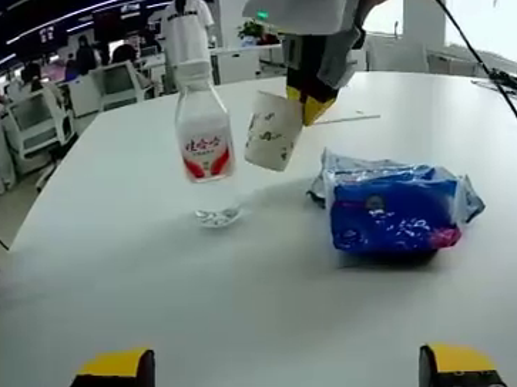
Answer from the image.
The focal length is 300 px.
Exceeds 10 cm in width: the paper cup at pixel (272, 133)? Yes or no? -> no
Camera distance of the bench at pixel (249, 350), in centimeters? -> 20.6 cm
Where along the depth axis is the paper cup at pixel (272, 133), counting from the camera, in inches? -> 12.2 in
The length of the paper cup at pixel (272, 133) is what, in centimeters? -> 8.1 cm
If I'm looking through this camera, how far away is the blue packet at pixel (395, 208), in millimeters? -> 282 mm
